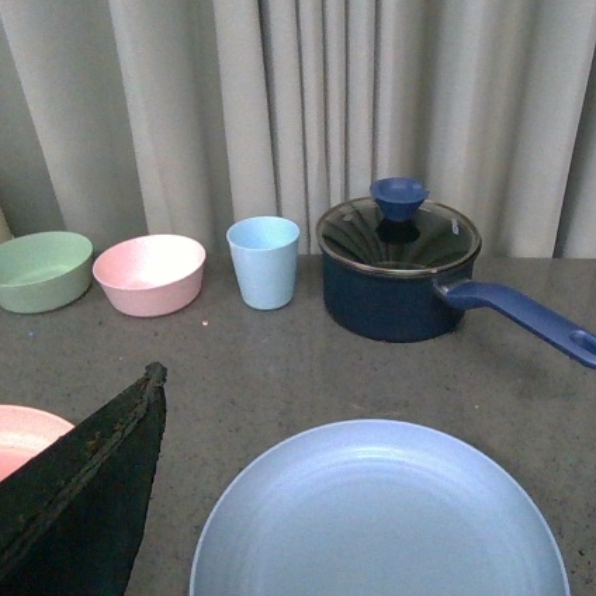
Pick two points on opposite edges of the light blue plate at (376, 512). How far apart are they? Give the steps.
True size ≈ 20.6 cm
Edges: (214, 507), (536, 507)
Size in the image = 536 − 214 = 322 px
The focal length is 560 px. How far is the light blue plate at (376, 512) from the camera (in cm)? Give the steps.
Depth = focal length × true size / size in the image = 560 × 20.6 / 322 = 35.8 cm
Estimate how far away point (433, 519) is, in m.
0.376
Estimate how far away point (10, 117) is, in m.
0.649
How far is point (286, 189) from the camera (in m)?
0.664
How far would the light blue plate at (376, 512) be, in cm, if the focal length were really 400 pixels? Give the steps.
Depth = focal length × true size / size in the image = 400 × 20.6 / 322 = 25.6 cm
